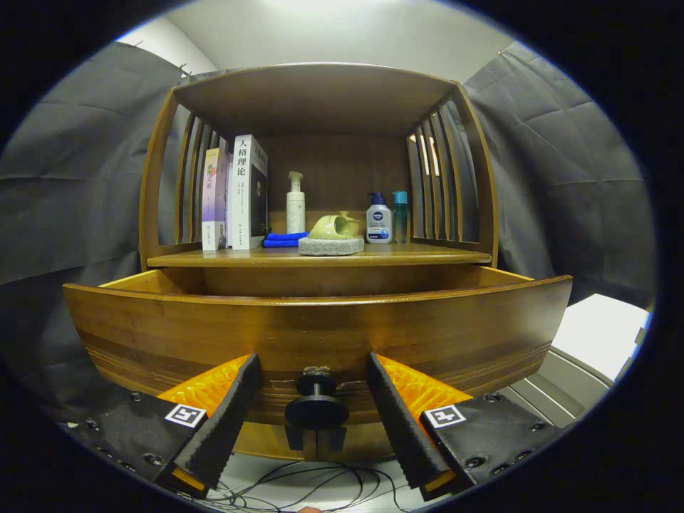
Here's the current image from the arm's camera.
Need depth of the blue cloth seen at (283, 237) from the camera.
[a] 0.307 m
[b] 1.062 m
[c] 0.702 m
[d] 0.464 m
d
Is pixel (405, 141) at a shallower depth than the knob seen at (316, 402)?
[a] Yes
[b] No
b
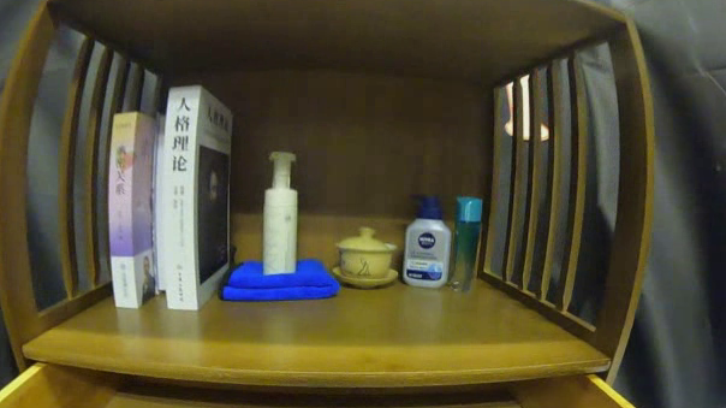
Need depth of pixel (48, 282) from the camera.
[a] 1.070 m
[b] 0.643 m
b
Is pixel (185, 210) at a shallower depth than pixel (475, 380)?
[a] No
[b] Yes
a
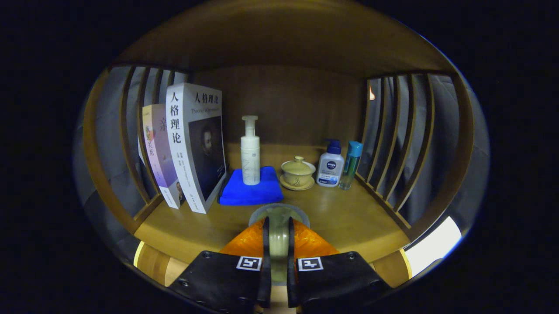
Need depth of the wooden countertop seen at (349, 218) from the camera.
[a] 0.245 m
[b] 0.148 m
a
